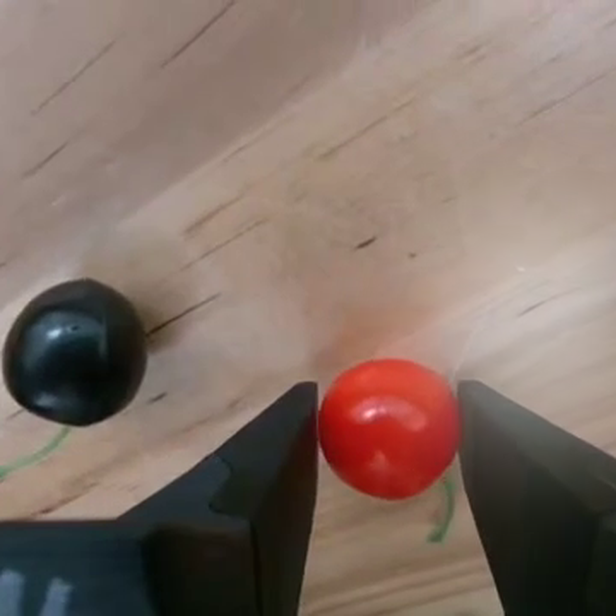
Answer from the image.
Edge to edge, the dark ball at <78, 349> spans 0.9 inches.
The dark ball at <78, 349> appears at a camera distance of 3.7 inches.
